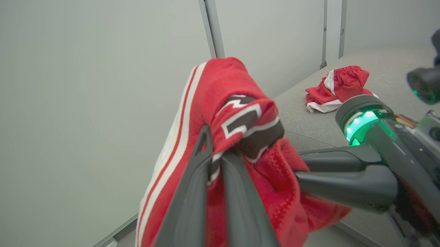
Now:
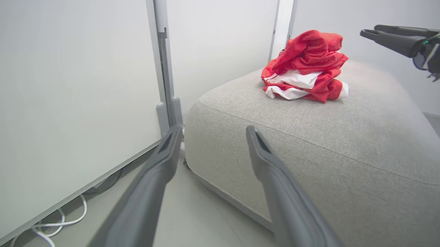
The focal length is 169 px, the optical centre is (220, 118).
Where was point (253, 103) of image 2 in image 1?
[296, 118]
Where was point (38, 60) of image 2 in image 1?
[158, 104]
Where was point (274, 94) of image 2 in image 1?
[312, 109]
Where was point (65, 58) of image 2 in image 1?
[170, 100]
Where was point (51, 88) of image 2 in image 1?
[164, 119]
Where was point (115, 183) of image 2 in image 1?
hidden
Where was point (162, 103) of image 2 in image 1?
hidden
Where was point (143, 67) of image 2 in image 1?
hidden
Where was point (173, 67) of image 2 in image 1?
hidden
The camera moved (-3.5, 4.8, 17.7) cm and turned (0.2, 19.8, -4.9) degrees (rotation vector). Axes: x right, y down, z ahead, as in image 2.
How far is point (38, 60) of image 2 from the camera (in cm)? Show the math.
Same point in image 1: (158, 104)
Lens distortion: too large to triangulate
Depth by eye ≈ 35.0 cm
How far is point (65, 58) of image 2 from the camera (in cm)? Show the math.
Same point in image 1: (170, 100)
Lens distortion: too large to triangulate
Depth by eye ≈ 39.0 cm
